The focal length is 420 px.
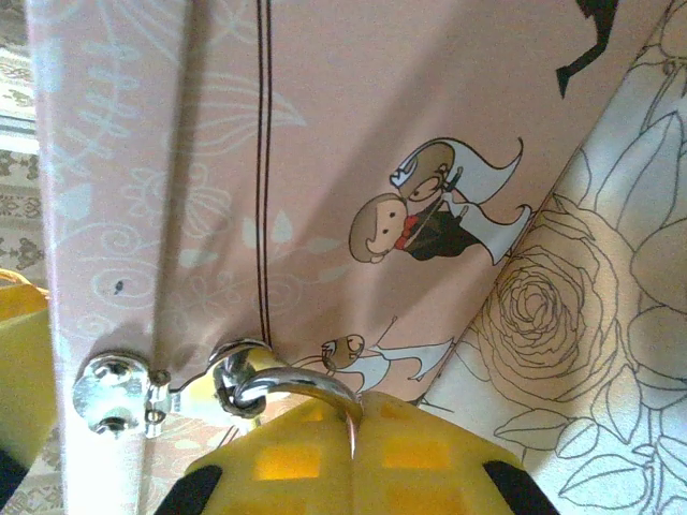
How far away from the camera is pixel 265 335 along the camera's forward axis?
0.256ft

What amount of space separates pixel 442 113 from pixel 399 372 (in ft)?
0.211

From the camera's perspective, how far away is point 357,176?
0.064 m

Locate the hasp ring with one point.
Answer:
[238,376]

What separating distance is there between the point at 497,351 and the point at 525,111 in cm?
5.3

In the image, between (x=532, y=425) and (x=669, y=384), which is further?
(x=532, y=425)

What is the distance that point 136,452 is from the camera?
8.3 cm

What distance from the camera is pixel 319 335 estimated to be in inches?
3.29

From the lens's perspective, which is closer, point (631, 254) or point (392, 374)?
point (631, 254)

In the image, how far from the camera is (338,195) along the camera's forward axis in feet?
0.213

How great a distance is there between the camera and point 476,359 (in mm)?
101

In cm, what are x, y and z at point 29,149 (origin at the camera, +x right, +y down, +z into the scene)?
(-48.3, -16.4, 63.1)

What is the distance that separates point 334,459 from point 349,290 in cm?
2.9

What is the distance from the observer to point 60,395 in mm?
69

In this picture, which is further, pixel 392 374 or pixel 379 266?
pixel 392 374

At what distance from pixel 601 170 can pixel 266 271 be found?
0.063 meters

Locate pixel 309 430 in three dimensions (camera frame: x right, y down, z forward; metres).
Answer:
(-0.007, 0.031, 0.074)

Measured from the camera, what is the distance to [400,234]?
75mm
